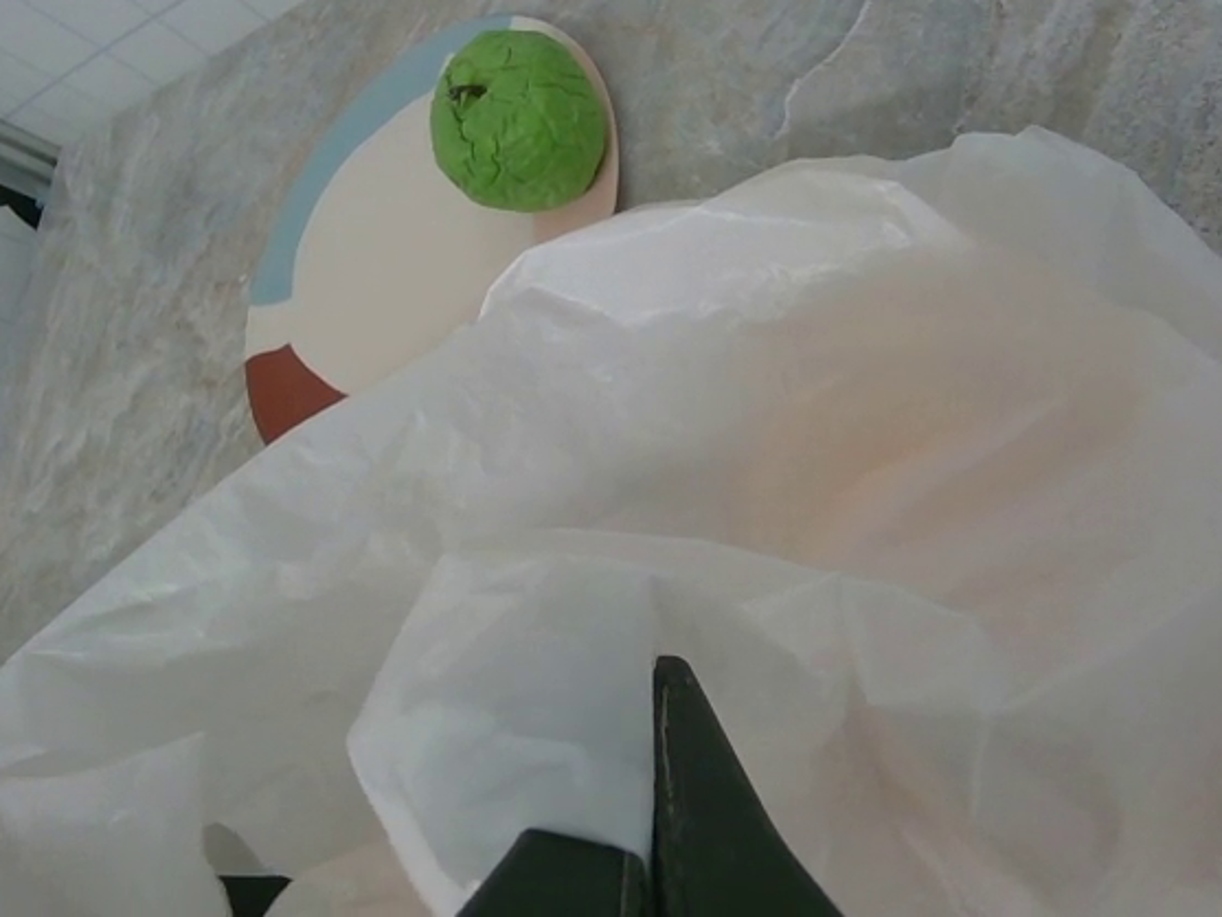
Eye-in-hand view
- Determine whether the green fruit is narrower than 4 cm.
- No.
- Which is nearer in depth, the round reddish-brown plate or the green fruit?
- The green fruit.
